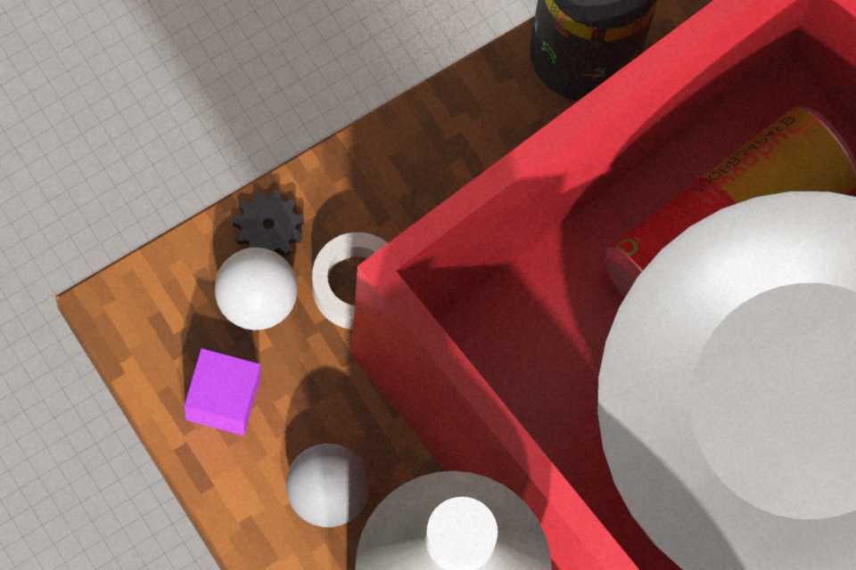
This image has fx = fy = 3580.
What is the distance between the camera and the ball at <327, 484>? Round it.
181 cm.
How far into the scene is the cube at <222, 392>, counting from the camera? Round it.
183 cm.
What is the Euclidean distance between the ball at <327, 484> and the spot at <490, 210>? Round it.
17 cm.
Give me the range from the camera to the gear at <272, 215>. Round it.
188 cm.
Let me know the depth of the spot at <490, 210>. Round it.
174 cm.
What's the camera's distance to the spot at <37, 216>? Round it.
285 cm.
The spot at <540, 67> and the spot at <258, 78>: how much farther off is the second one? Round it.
99 cm.
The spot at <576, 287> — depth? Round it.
188 cm.
